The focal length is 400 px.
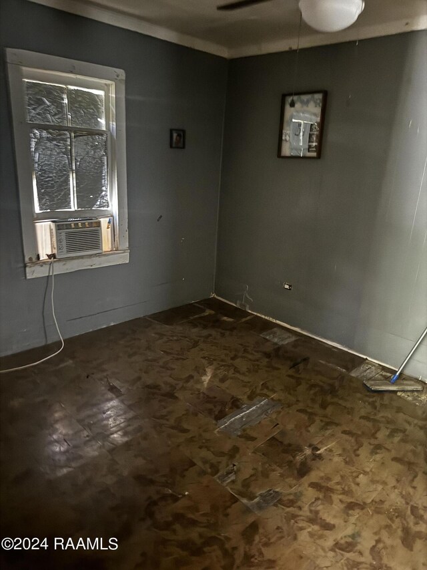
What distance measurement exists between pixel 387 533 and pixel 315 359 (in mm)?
1497

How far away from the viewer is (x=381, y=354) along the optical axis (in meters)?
3.13

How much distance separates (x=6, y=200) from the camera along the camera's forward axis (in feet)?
8.85

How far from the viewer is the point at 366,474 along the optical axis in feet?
6.73

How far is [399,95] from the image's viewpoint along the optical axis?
2.74 meters

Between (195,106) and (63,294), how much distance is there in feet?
6.58

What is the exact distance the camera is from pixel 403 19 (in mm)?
2611

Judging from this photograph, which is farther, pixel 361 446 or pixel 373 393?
pixel 373 393

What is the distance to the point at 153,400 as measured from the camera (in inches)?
99.3

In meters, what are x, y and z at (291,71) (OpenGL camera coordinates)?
(0.64, 1.74, -3.30)

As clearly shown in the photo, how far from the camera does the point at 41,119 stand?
108 inches

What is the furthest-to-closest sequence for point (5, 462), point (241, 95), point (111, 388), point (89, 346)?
point (241, 95), point (89, 346), point (111, 388), point (5, 462)

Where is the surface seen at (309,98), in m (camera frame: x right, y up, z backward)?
(0.76, 1.48, -3.19)

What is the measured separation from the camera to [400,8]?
8.06 feet

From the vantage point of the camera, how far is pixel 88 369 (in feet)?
9.22

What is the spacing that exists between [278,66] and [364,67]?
2.57 feet

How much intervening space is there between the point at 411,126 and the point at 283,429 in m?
2.15

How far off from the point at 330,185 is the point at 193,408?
2.01 metres

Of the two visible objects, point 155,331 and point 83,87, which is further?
point 155,331

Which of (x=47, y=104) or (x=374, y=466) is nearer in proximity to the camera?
(x=374, y=466)

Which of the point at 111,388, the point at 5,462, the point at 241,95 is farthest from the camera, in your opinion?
the point at 241,95

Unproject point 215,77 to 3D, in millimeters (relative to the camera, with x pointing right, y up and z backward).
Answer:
(15, 1897, -3680)

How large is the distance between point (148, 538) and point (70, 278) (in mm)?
2035
